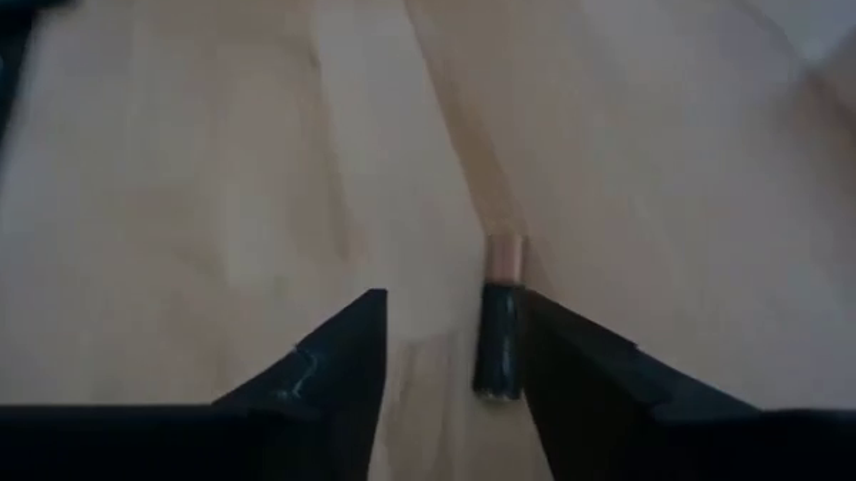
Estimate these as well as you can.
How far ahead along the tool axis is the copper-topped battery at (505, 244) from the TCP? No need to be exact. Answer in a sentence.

Along the gripper's pointing direction, the copper-topped battery at (505, 244) lies ahead of the fingertips by 5 cm.

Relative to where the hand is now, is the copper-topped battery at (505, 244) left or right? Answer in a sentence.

To line up with the copper-topped battery at (505, 244), the gripper must shift right.

